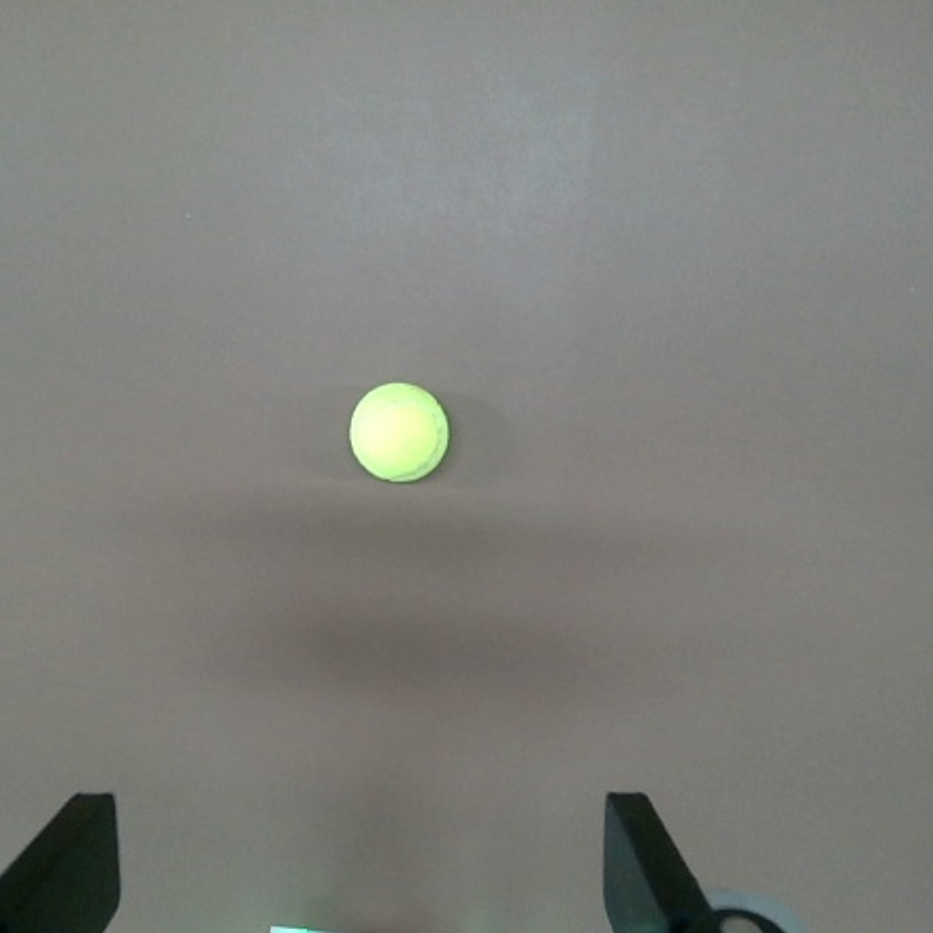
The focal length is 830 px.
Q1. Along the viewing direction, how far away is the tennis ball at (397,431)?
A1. 532 mm.

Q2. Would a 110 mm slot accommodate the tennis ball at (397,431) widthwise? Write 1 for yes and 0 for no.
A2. 1

